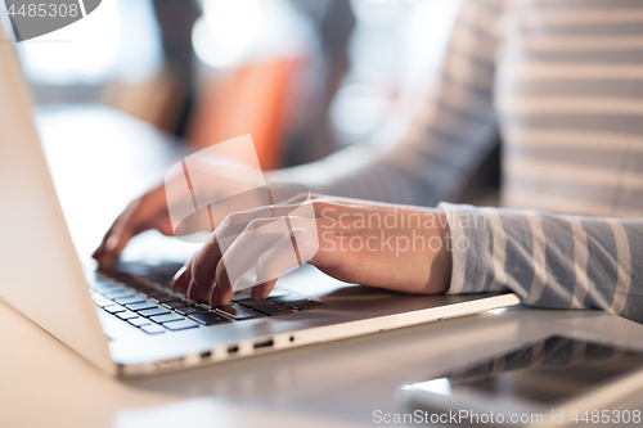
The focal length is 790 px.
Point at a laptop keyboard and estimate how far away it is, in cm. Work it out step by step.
Location: (172, 306)
Endpoints: (93, 293), (322, 306)
Apparent size = sqrt((322 - 93)**2 + (306 - 293)**2) = 229 px
True size ~ 21.0 cm
Depth = focal length * true size / apparent size = 790 * 21.0 / 229 = 72.4 cm
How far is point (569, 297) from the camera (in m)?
0.755
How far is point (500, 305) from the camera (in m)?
0.745
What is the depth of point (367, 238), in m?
0.757
